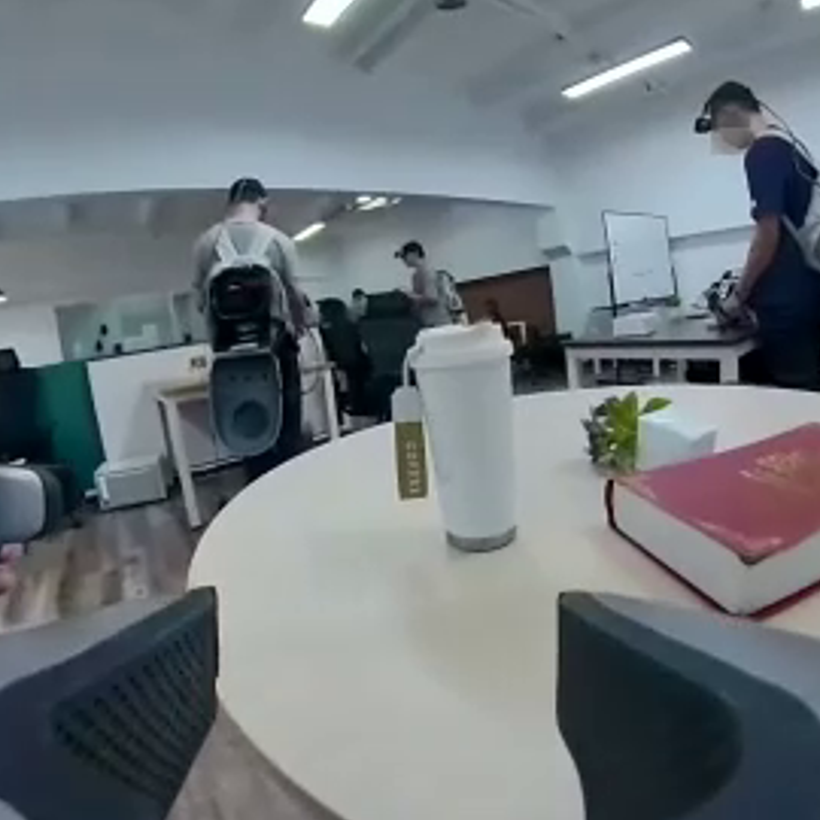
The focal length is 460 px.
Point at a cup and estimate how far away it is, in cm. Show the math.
Position in the image: (469, 435)
Endpoints: (426, 439), (511, 436)
Size in pixels = √((511 − 426)² + (439 − 436)²) = 85 px
Real size ≈ 7.3 cm
Distance = focal length × real size ÷ size in pixels = 460 × 7.3 ÷ 85 = 39.5 cm
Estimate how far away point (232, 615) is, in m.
0.341
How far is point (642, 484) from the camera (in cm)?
36.3
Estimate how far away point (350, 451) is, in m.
0.811
